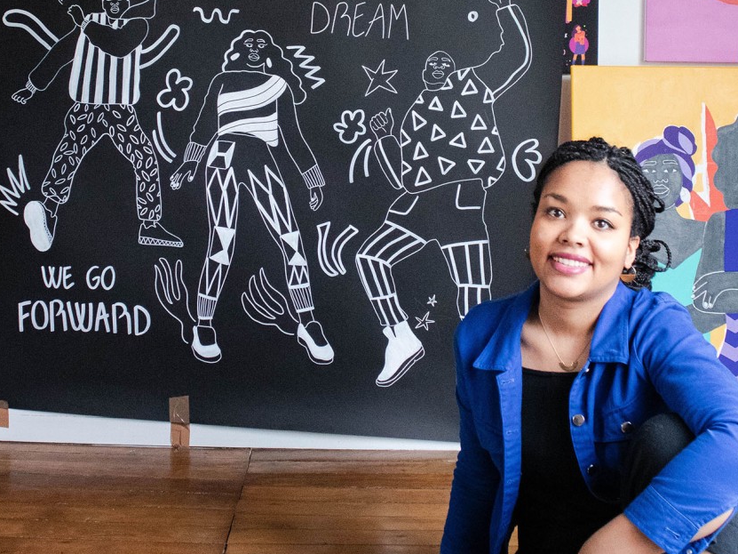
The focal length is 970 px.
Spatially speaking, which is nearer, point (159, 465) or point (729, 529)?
point (729, 529)

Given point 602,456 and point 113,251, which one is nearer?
point 602,456

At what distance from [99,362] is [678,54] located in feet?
6.32

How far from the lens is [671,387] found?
1644 millimetres

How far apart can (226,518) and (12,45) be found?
1.49 meters

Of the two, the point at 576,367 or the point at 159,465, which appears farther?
the point at 159,465

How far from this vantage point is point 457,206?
2.82 metres

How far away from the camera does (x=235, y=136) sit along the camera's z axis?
9.24 ft

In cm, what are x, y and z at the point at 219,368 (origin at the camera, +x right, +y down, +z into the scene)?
(-45, 28, 293)

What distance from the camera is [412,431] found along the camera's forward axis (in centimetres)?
293

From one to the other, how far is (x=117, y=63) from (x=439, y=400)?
4.49ft

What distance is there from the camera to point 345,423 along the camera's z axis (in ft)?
9.63

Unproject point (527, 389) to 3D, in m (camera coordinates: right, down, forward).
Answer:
(0.30, 0.21, 1.83)

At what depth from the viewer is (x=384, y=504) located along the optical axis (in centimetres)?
265

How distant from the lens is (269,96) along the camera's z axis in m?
2.79

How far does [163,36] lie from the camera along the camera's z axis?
9.14 feet

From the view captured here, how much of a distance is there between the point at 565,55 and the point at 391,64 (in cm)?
50

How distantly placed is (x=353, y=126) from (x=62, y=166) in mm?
873

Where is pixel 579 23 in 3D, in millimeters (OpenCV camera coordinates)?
(603, -725, 2756)

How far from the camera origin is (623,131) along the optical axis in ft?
8.81

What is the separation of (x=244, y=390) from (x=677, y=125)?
1.47 m
